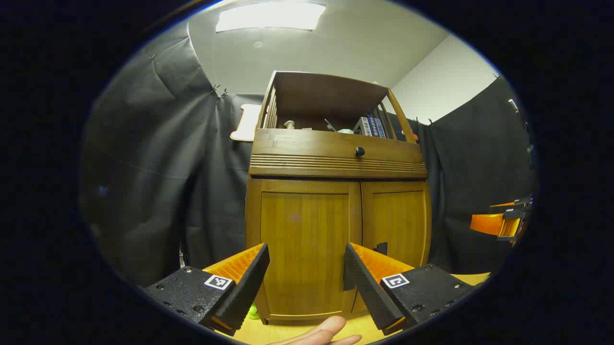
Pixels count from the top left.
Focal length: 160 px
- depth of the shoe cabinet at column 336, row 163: 13.5 inches
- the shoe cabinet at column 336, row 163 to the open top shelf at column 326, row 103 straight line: 18.8 inches
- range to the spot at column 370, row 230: 12.2 inches
